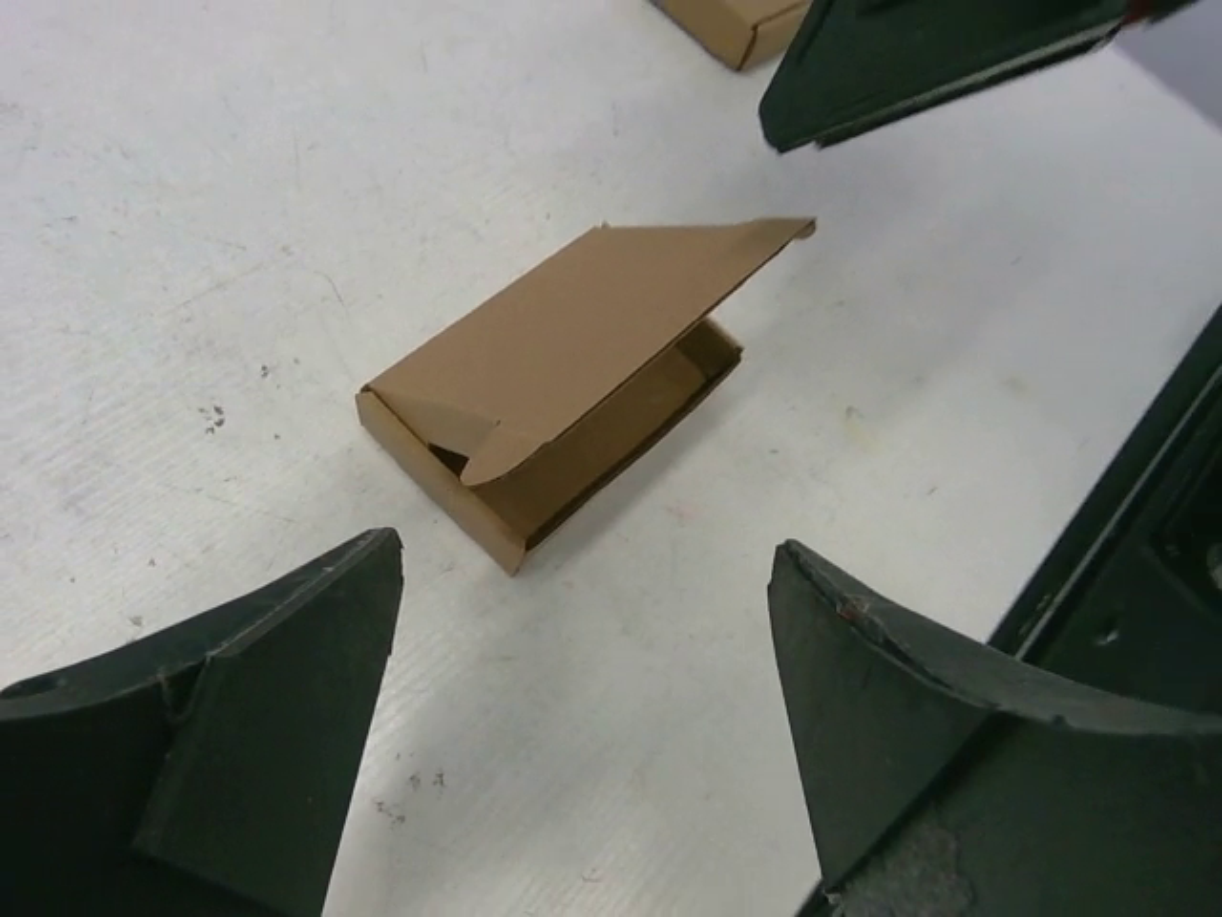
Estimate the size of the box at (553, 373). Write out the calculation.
Real span ~ 13.9 cm
Edges: (426, 491), (716, 225)
Apparent span = sqrt((716 - 426)**2 + (491 - 225)**2) = 394 px
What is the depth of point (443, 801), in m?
0.239
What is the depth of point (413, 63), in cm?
36.8
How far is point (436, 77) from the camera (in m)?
0.368
